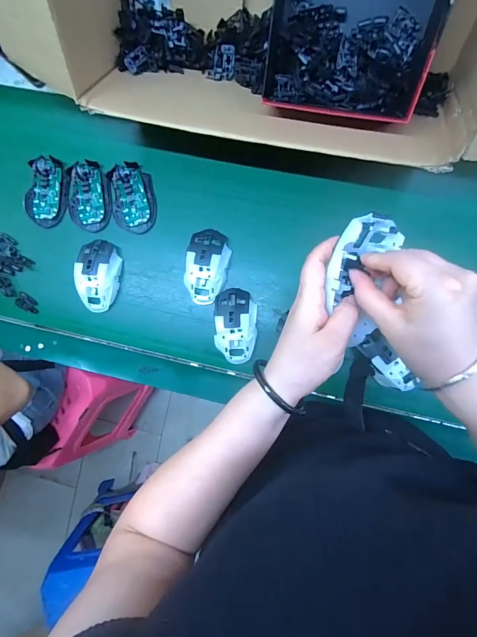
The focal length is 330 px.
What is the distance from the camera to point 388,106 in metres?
0.454

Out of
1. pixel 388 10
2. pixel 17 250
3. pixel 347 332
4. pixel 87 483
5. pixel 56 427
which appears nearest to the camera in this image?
pixel 347 332

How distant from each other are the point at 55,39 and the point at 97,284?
1.017 ft

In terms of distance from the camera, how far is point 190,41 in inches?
20.10

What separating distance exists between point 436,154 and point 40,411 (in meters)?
0.894

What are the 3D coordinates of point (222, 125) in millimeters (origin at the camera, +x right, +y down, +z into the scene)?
(-23, -276, 477)

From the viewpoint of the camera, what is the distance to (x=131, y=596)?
230 mm

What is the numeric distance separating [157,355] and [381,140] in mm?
460

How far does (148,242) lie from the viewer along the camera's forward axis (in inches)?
21.99

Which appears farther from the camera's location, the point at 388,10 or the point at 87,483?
the point at 87,483

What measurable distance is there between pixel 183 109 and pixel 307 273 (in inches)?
14.31

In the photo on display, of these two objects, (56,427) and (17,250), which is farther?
(56,427)

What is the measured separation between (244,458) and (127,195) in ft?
1.512

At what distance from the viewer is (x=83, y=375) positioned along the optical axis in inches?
34.36

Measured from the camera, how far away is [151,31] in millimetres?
484

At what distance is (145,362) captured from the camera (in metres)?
0.553

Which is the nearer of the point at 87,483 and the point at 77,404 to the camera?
the point at 77,404

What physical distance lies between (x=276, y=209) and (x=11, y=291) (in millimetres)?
470

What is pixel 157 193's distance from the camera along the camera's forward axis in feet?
1.832

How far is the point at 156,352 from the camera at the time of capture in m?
0.559

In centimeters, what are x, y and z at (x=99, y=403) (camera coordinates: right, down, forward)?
(-38.2, 23.1, 91.4)

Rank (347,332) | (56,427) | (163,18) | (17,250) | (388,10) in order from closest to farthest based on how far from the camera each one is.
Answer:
(347,332), (388,10), (163,18), (17,250), (56,427)

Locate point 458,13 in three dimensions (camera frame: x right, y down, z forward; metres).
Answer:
(0.300, -0.416, 0.456)
